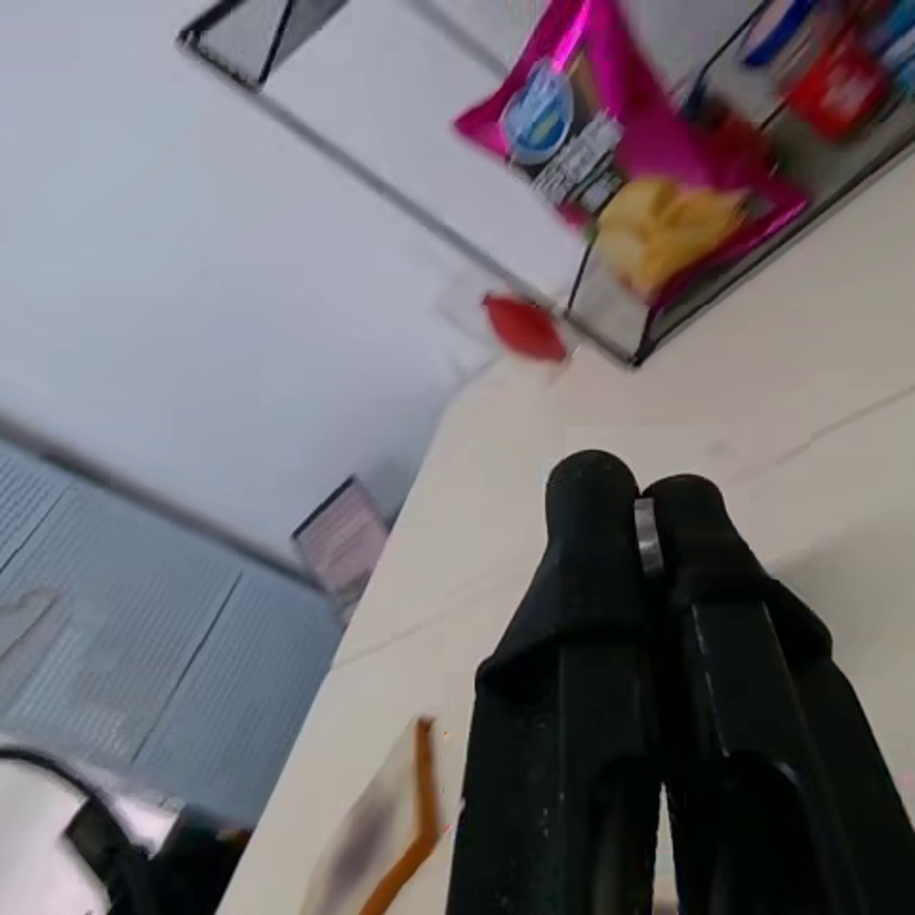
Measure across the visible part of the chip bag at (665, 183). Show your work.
Physical size ≈ 18.2 cm
Edge pixels: (524, 53), (743, 254)
Size in pixels = √((743 - 524)² + (254 - 53)²) = 297 px
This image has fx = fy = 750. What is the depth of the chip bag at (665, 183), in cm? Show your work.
Depth = focal length × physical size / size in pixels = 750 × 18.2 / 297 = 46.0 cm
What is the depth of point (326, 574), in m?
1.350
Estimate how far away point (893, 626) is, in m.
0.242
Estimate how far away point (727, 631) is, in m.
0.066
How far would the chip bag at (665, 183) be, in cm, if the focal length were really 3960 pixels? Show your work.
Depth = focal length × physical size / size in pixels = 3960 × 18.2 / 297 = 242.7 cm
